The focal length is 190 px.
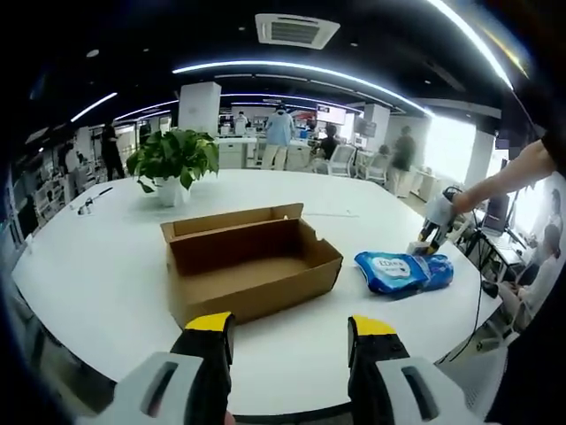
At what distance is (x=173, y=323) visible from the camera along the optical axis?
246 millimetres

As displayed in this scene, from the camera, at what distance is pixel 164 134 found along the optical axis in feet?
1.455

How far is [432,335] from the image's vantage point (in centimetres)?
25.7

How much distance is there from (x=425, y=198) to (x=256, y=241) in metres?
4.489

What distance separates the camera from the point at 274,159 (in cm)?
284.6

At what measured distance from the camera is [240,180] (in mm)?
927

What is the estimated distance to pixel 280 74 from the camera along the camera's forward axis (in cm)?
357.7

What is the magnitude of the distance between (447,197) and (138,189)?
1.302 m

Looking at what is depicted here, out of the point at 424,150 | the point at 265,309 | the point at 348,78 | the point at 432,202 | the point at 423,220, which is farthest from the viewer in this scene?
the point at 424,150

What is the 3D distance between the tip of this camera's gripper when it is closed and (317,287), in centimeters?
21.5

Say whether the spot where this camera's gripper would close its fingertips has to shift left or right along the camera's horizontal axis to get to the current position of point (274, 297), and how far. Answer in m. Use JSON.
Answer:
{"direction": "left", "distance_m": 0.025}

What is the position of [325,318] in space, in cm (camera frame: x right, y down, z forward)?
(5.9, 15.6, 30.5)

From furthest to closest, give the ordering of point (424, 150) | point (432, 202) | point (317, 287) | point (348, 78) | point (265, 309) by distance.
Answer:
point (424, 150) > point (348, 78) > point (432, 202) > point (317, 287) > point (265, 309)

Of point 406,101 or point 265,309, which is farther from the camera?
point 406,101

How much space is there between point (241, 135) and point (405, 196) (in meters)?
4.536

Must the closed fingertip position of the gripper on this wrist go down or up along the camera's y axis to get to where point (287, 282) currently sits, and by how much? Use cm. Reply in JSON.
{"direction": "down", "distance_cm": 2.6}

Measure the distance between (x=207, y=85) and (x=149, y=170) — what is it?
210.98 inches

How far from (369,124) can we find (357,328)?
4002mm

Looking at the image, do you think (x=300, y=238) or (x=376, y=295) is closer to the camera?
(x=376, y=295)

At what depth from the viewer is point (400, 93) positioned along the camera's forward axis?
301.6 centimetres

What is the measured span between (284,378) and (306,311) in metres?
0.135

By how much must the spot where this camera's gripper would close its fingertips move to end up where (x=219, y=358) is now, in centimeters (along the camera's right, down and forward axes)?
(-2.6, 0.0, -6.7)

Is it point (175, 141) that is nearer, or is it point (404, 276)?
point (404, 276)

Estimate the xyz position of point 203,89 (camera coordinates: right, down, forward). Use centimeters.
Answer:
(-247.6, -395.9, 368.4)

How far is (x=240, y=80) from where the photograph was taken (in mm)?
3869

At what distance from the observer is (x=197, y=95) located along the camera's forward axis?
372.5 centimetres

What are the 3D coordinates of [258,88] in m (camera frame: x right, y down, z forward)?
(-1.053, -4.508, 4.561)
